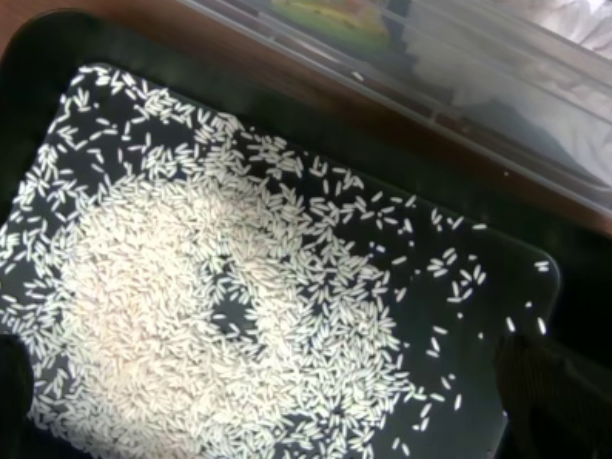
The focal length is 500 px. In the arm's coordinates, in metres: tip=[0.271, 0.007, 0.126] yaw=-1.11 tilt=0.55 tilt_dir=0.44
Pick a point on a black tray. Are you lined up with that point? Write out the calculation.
Black tray: at (65, 40)
Going straight down, the gripper lands at: (251, 283)
Gap right in the picture ≈ -0.083 m
Gap up in the picture ≈ 0.106 m
Picture right, in the arm's axes = (cos(yaw), sin(yaw)) = (cos(-1.11), sin(-1.11)) = (0.445, -0.896)
Picture up, in the arm's axes = (-sin(yaw), cos(yaw)) = (0.896, 0.445)
Move = gap right * picture right + gap up * picture up = -0.083 * (0.445, -0.896) + 0.106 * (0.896, 0.445) = (0.058, 0.122) m
Target = tip + move = (0.271, 0.007) + (0.058, 0.122) = (0.329, 0.129) m
Length of the move = sqrt(0.058^2 + 0.122^2) = 0.135 m
Lined up (within 0.02 m)? 0.135 >= 0.02, so no
